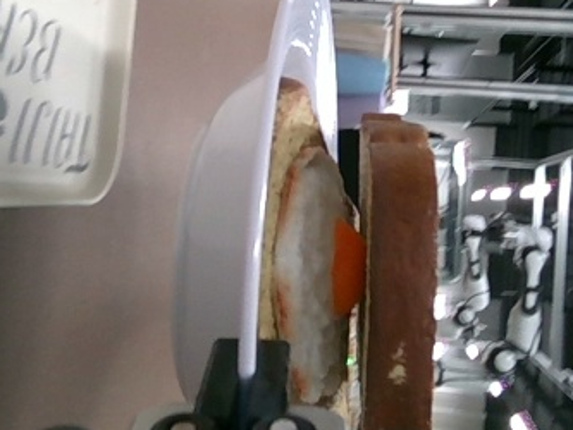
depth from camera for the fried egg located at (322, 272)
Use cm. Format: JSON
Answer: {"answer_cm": 20.6}
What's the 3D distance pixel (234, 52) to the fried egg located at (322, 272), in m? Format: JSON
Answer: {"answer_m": 0.509}
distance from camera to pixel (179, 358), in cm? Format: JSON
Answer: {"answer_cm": 18.6}
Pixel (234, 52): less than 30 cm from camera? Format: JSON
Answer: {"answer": false}
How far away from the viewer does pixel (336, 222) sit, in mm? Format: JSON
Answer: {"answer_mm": 215}
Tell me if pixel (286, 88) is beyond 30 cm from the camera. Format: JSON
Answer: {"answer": false}
